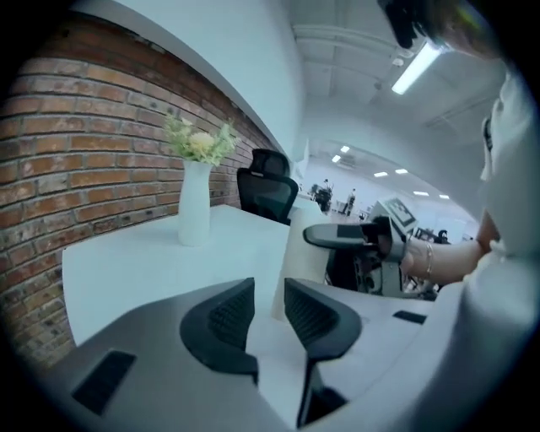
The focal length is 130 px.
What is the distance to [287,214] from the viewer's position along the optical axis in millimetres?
866

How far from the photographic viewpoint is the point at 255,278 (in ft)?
0.965

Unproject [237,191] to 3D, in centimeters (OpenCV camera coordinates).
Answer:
(-31.8, -22.2, 118.9)

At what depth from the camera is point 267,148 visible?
5.035 feet

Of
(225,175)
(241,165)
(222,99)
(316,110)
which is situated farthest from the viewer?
(316,110)

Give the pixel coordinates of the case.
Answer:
[291, 270]

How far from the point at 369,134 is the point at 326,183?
3037mm

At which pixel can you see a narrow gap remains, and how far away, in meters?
(267, 292), 0.263 meters

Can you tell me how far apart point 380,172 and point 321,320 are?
640.5 cm

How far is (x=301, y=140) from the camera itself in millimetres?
2476

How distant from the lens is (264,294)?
0.836 ft

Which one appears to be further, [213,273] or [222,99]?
[222,99]

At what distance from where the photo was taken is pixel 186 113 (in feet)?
1.514

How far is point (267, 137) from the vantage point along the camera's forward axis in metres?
1.445

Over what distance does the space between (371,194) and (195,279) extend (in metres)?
6.331

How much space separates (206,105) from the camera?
1.783ft

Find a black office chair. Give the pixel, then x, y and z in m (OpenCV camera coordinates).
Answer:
(267, 193), at (-0.020, -0.144, 0.847)

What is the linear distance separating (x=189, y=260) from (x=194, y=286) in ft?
0.286

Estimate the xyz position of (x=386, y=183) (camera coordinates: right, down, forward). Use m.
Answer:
(4.968, -1.355, 4.280)

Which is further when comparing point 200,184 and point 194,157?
point 200,184
